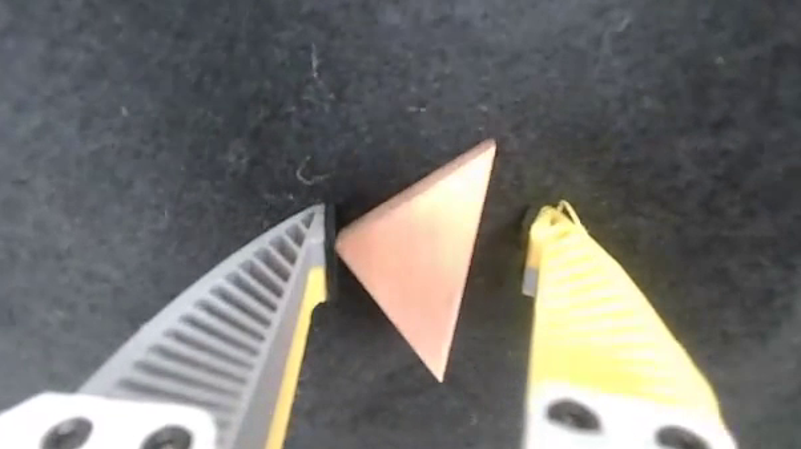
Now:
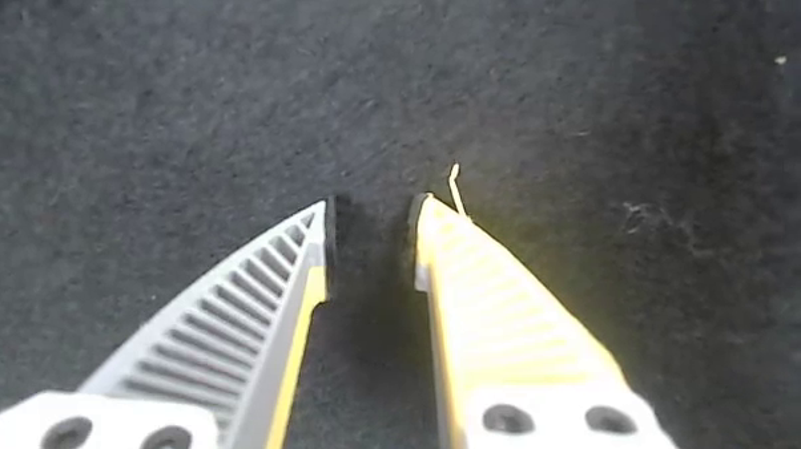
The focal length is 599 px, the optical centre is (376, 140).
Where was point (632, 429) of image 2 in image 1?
on the gripper
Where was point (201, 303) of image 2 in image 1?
on the gripper
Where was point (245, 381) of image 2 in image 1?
on the gripper
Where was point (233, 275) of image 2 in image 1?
on the gripper
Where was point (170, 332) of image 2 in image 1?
on the gripper
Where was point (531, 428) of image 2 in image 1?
on the gripper
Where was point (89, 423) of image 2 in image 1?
on the gripper
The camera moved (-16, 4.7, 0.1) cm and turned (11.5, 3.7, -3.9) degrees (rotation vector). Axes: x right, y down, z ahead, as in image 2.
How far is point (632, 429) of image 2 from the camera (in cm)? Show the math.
Same point in image 1: it moves with the camera, so can't triangulate
Estimated depth ≈ 7.4 cm
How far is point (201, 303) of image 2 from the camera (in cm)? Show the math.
Same point in image 1: it moves with the camera, so can't triangulate
Estimated depth ≈ 9.8 cm
